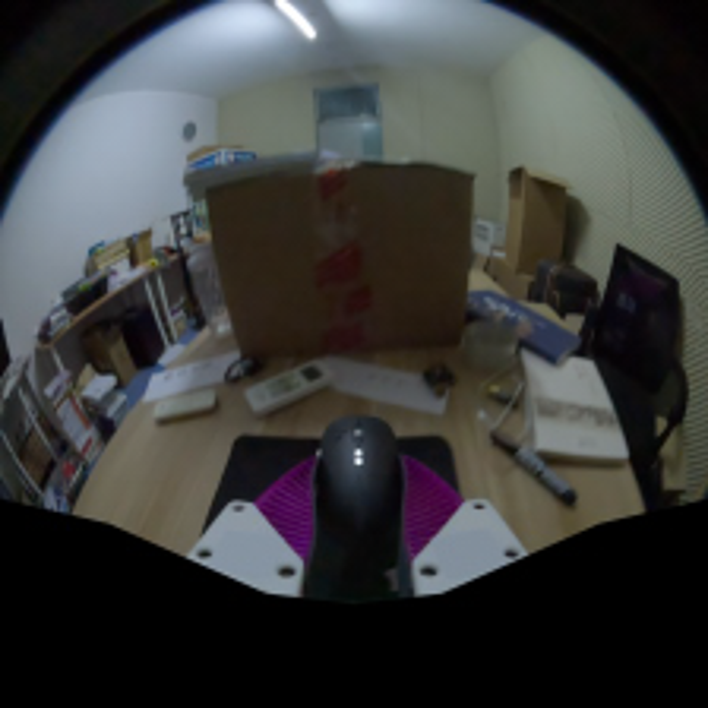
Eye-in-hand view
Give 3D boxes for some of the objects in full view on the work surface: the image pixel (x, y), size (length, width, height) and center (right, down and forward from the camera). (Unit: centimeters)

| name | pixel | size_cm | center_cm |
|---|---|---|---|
| black marker pen | [529, 459] | [14.6, 2.2, 1.7] | [20.5, 13.0, 24.3] |

